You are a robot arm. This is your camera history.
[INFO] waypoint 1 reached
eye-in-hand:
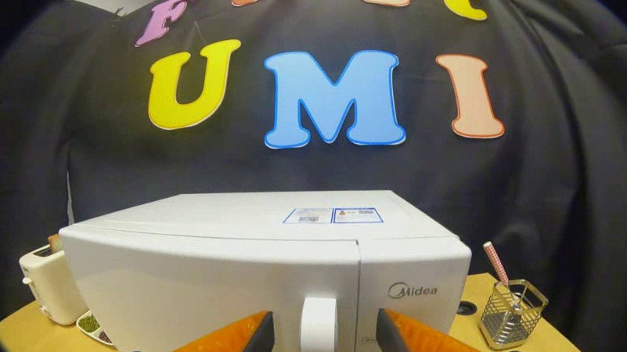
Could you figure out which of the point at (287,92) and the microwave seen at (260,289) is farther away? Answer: Farther: the point at (287,92)
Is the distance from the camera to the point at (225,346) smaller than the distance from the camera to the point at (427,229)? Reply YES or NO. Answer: YES.
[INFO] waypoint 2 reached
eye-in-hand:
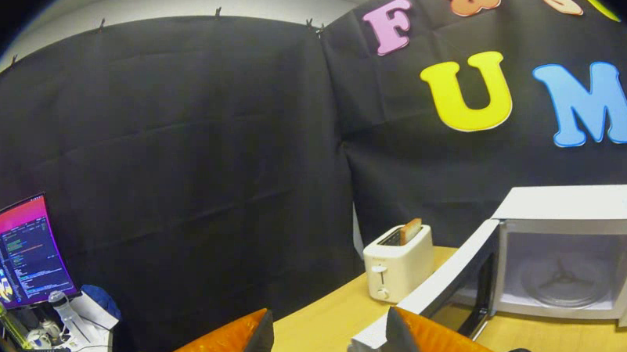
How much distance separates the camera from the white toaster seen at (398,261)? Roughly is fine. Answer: I'd say 51 cm.
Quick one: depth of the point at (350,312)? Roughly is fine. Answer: Roughly 53 cm.
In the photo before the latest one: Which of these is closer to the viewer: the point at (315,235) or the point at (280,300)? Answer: The point at (280,300), I think.
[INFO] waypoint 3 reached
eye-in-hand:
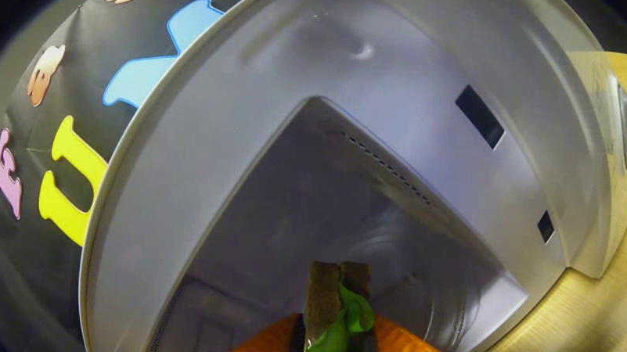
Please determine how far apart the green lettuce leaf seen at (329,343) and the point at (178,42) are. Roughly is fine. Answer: I get 61 cm.
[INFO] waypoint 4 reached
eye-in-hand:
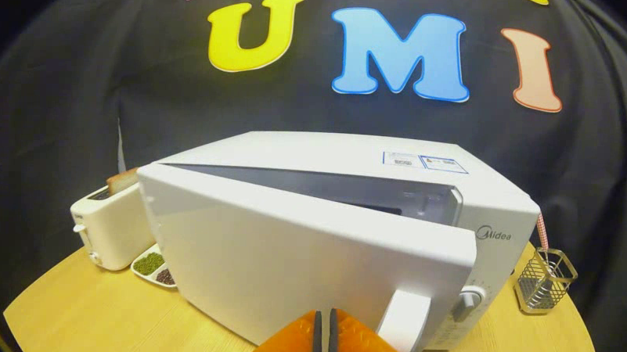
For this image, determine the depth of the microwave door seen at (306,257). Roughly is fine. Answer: The camera is 14 cm from the microwave door seen at (306,257).
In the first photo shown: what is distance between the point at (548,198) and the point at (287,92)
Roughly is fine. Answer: The distance is about 75 cm.
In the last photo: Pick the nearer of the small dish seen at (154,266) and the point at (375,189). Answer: Going with the point at (375,189).
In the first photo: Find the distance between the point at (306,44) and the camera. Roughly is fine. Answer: Approximately 63 cm.
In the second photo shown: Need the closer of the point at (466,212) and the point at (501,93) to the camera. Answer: The point at (501,93) sits closer.
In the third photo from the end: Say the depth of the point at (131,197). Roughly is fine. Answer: It's 69 cm away.
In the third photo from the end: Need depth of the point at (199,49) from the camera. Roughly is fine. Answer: The camera is 87 cm from the point at (199,49).
